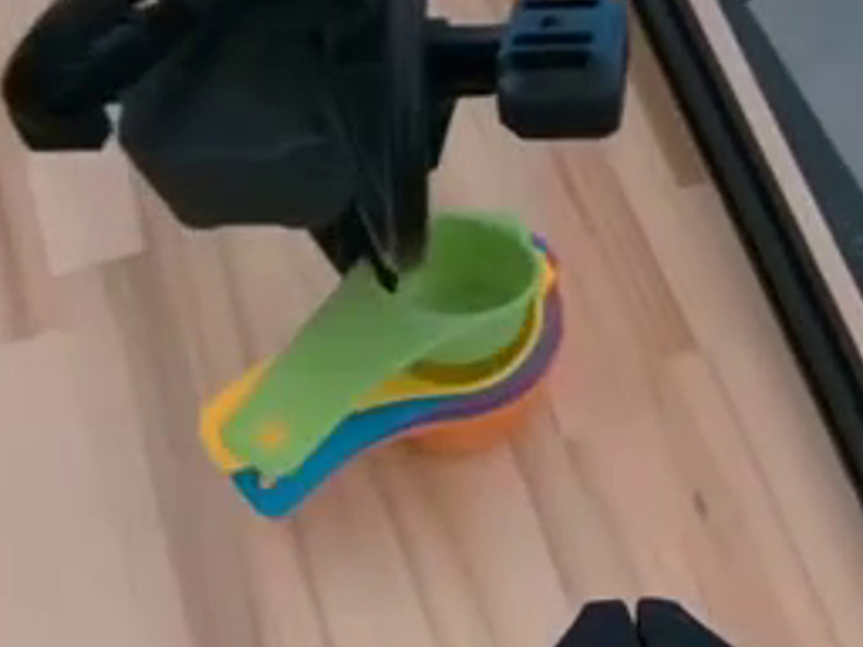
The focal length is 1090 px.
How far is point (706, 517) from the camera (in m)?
0.455
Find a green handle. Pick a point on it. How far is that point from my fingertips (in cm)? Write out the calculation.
Where the fingertips would meet: pixel (637, 636), depth ≈ 10.9 cm
Green handle: pixel (453, 315), depth ≈ 40.0 cm
Forward = object depth − fingertip depth = 40.0 − 10.9 = 29.1 cm
Right of the fingertips ≈ -3.9 cm
Down from the fingertips ≈ -6.8 cm
Total distance = √(forward² + right² + down²) = √(29.1² + (-3.9)² + (-6.8)²) = 30.1 cm
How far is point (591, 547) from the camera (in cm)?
44.8
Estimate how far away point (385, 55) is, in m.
0.254
